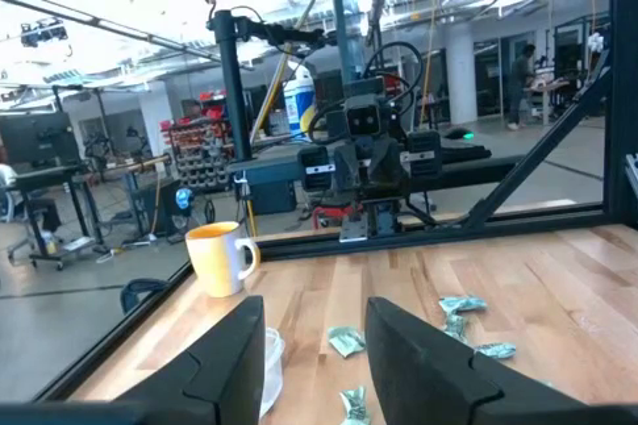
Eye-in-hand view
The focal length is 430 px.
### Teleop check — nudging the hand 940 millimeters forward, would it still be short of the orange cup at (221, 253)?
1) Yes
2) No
2

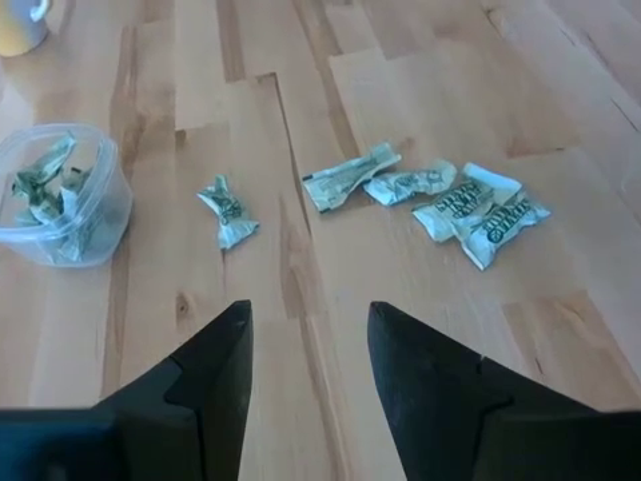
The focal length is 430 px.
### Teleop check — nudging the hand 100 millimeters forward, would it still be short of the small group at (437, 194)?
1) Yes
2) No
1

